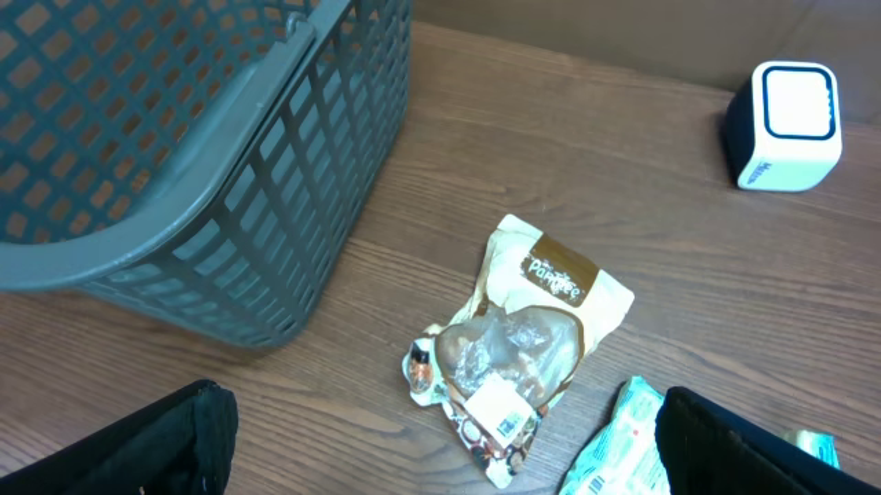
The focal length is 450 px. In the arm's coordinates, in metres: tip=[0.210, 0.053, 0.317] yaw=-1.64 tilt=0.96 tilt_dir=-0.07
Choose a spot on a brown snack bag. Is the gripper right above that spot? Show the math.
Brown snack bag: pixel (490, 365)
Spot straight below the gripper: (436, 473)
Error right in the picture ≈ 0.045 m
Error up in the picture ≈ 0.084 m
Picture right, in the arm's axes = (cos(yaw), sin(yaw)) = (cos(-1.64), sin(-1.64)) = (-0.069, -0.998)
Picture up, in the arm's axes = (-sin(yaw), cos(yaw)) = (0.998, -0.069)
Move = error right × picture right + error up × picture up = 0.045 × (-0.069, -0.998) + 0.084 × (0.998, -0.069) = (0.081, -0.051) m
Goal = tip + move = (0.210, 0.053) + (0.081, -0.051) = (0.291, 0.002) m
Length of the move = √(0.081² + (-0.051)²) = 0.096 m
Lined up (within 0.02 m)? 0.096 ≥ 0.02, so no
